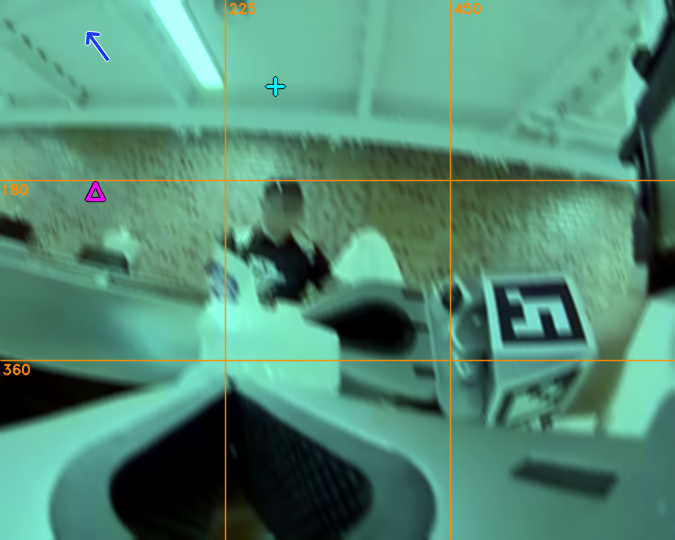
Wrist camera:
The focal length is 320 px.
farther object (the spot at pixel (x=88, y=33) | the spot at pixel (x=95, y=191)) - The spot at pixel (x=95, y=191).
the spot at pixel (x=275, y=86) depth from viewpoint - 2.46 meters.
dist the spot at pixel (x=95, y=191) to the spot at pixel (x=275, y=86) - 1.89 meters.
